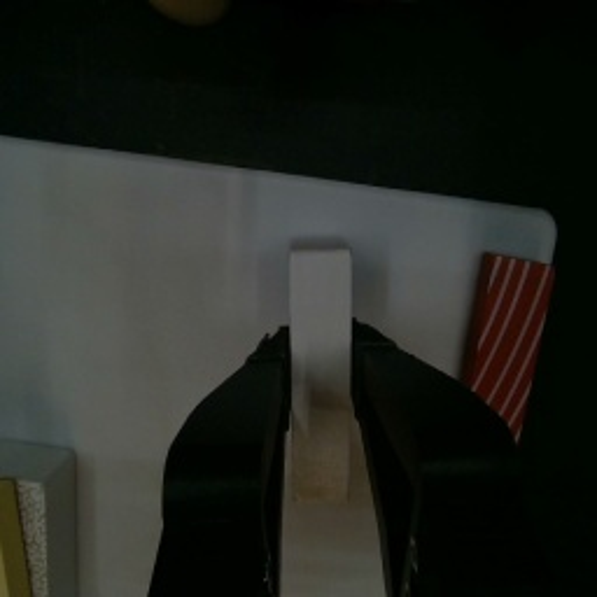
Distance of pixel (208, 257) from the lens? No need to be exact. 16cm
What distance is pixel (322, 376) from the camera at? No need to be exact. 12cm
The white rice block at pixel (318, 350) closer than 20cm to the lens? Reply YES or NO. YES
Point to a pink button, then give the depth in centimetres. Not in frame
